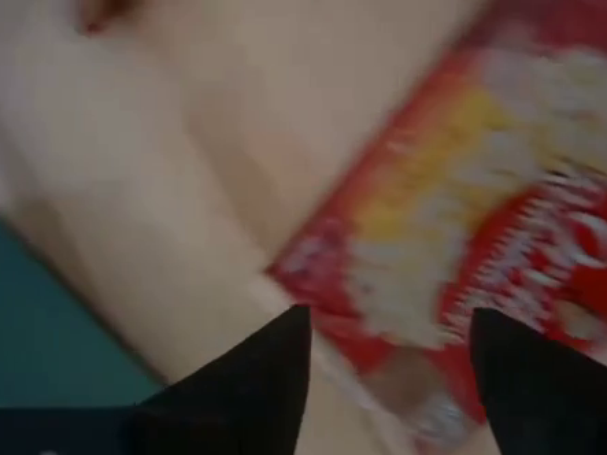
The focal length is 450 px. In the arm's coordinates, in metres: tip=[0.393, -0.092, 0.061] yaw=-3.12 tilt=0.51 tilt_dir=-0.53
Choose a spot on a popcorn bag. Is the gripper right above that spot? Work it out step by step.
Popcorn bag: pixel (578, 162)
Spot straight below the gripper: (457, 290)
Offset right in the image ≈ 0.039 m
Offset up in the image ≈ 0.044 m
Image right, in the arm's axes = (cos(yaw), sin(yaw)) = (cos(-3.12), sin(-3.12)) = (-1.000, -0.022)
Image up, in the arm's axes = (-sin(yaw), cos(yaw)) = (0.022, -1.000)
Move = offset right × image right + offset up × image up = 0.039 × (-1.000, -0.022) + 0.044 × (0.022, -1.000) = (-0.038, -0.045) m
New position = tip + move = (0.393, -0.092) + (-0.038, -0.045) = (0.355, -0.137) m
Length of the move = √((-0.038)² + (-0.045)²) = 0.059 m
Lined up (within 0.02 m)? 0.059 ≥ 0.02, so no
